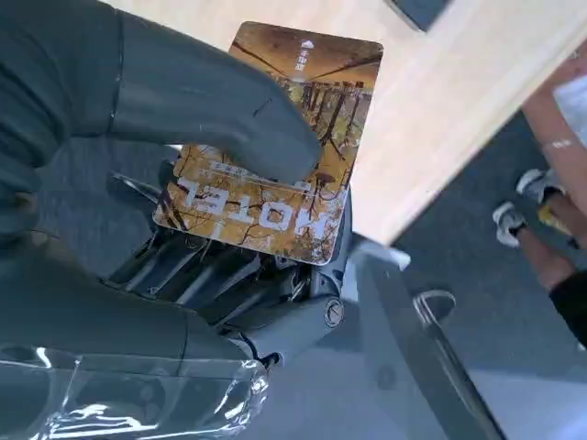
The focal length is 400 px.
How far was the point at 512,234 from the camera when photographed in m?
1.566

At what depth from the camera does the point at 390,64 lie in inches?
15.16

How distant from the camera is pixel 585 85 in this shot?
68.1 cm

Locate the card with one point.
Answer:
(338, 136)

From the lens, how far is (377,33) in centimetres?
36.4

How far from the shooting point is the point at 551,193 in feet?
4.669
